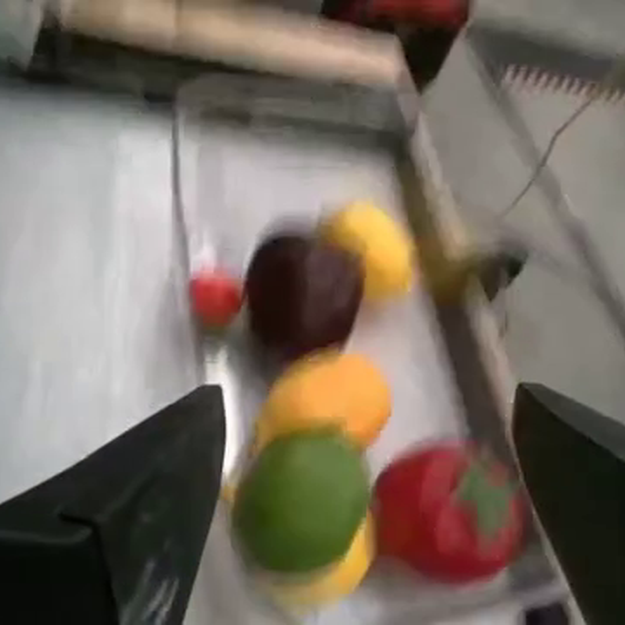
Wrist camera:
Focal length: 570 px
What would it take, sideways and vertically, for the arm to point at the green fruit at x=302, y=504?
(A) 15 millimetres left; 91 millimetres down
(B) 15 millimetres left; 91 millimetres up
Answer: A
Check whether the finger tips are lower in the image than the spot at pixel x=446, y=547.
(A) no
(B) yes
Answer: A
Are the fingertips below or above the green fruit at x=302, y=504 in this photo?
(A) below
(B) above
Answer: B
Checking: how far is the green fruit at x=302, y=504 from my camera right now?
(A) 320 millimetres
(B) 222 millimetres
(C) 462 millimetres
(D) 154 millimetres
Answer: B
